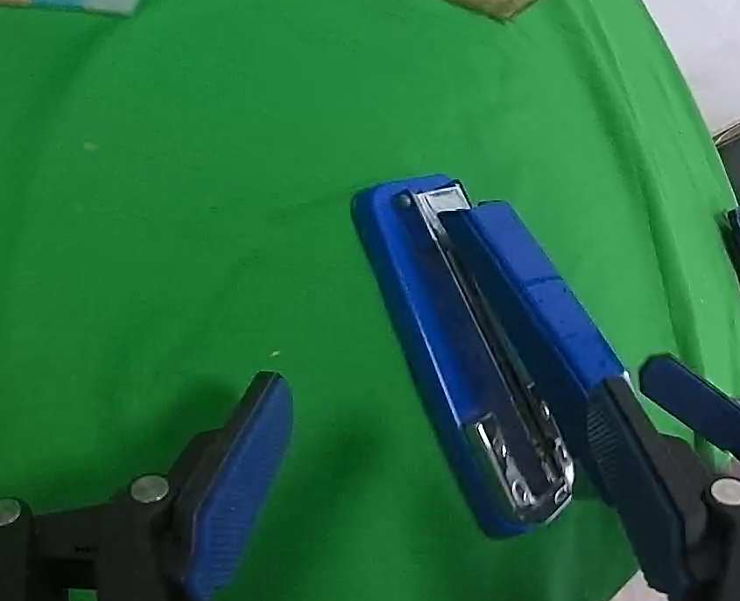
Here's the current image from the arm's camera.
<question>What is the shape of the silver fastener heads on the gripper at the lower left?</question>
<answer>The silver fastener heads are round.</answer>
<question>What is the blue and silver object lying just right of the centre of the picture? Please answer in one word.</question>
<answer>Stapler</answer>
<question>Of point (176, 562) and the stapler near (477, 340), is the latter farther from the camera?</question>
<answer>Yes</answer>
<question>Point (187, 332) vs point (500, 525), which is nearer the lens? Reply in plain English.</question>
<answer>Point (187, 332) is closer to the camera.</answer>
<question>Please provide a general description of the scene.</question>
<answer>A blue stapler with exposed metal parts lies on a surface covered with green cloth. Dark gripper fingers with blue pads extend into view from the lower left and lower right. Parts of other objects are visible along the top edge of the picture.</answer>
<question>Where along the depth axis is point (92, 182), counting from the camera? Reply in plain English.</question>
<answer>Around 13.0cm.</answer>
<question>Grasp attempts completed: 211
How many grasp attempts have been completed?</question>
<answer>A total of 211 grasp attempts have been completed.</answer>
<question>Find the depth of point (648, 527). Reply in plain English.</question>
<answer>7.6cm from the camera.</answer>
